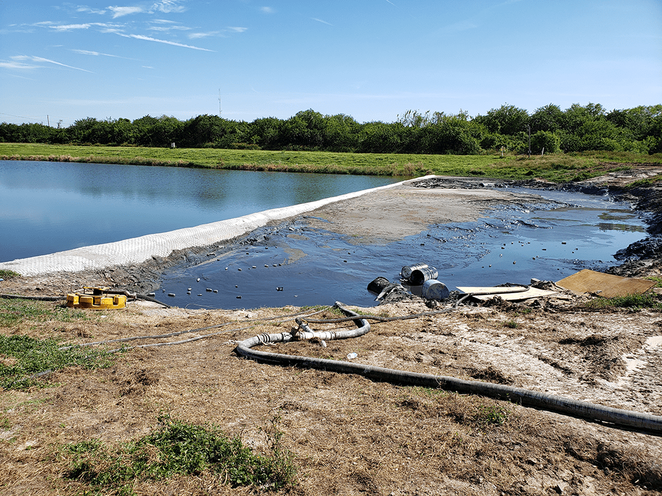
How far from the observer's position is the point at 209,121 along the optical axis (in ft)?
236

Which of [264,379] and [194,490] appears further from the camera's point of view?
[264,379]

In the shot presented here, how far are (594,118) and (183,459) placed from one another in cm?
8211

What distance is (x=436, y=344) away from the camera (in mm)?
5855

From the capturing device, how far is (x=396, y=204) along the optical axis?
22938 mm

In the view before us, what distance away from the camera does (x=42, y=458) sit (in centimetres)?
303

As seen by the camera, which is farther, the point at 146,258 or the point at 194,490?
the point at 146,258

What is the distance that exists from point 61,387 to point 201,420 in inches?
57.4

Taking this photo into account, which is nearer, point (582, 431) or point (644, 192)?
point (582, 431)

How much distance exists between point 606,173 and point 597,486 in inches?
1411

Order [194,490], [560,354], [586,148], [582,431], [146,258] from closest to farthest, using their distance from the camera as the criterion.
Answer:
[194,490] < [582,431] < [560,354] < [146,258] < [586,148]

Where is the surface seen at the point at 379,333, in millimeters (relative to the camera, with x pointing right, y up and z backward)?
(692, -1215, -6316)

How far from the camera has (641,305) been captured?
22.4 ft

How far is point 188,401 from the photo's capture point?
4.00m

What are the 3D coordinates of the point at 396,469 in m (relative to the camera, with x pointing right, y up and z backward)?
(0.47, -1.58, -3.18)

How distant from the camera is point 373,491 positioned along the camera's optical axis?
2.95 metres

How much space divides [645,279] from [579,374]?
4.80 metres

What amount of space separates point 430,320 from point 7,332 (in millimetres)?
5684

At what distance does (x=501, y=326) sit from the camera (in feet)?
21.4

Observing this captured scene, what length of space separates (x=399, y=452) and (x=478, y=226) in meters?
15.3

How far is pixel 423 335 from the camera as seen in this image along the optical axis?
6242 mm

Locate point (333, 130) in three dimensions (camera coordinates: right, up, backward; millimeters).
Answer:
(346, 18061, -68188)

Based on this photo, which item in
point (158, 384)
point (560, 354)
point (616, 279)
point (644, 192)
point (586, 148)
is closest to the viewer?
point (158, 384)
